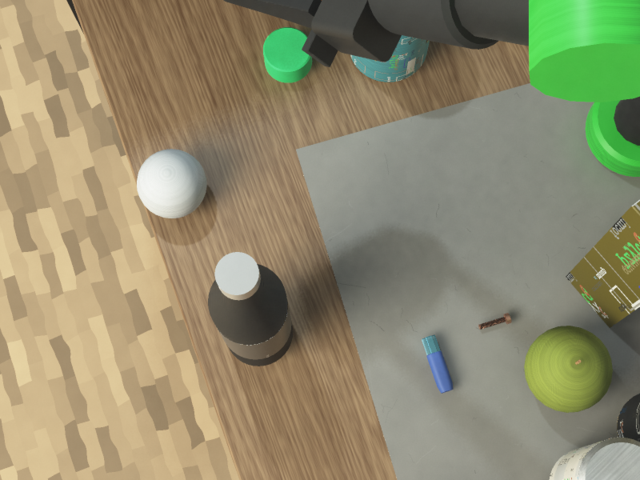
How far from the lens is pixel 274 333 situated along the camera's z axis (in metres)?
0.83

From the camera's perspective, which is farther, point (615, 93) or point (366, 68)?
point (366, 68)

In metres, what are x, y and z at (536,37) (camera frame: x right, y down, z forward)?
(0.098, -0.092, 0.492)

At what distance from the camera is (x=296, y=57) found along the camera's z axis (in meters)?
0.99

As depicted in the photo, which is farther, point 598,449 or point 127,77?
point 127,77

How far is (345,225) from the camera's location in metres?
0.98

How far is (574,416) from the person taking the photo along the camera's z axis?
93.4cm

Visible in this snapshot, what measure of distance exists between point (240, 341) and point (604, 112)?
0.39 m

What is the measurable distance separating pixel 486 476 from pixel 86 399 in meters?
0.82

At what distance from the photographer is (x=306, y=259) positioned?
0.97 m

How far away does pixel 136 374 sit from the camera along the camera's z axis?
159.4 centimetres

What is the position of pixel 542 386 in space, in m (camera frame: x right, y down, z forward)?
(0.182, 0.120, 0.890)

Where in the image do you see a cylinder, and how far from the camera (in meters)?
(286,55), 0.995 meters

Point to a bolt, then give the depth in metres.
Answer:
[496, 322], 0.949 metres

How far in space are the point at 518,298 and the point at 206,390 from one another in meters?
0.73

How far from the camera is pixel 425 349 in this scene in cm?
94.6

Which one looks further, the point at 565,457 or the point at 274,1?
the point at 565,457

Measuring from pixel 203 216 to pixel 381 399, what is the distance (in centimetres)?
23.0

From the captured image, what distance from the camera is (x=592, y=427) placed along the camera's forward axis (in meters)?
0.93
